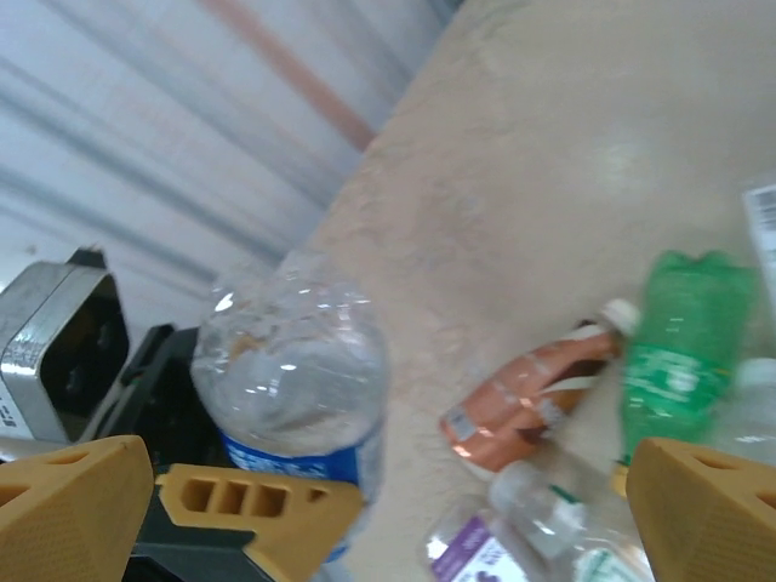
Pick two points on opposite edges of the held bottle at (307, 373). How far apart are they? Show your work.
Real size ≈ 6.5 cm
Opposite edges: (193, 362), (387, 381)
Size in pixels = √((387 − 193)² + (381 − 362)²) = 195 px
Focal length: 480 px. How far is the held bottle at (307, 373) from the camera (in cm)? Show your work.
Distance from the camera = focal length × real size / size in pixels = 480 × 6.5 / 195 = 16.0 cm
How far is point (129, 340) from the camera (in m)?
0.177
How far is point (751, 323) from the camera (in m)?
0.311
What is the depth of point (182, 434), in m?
0.197
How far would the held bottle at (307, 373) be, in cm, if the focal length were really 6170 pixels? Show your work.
Distance from the camera = focal length × real size / size in pixels = 6170 × 6.5 / 195 = 205.7 cm
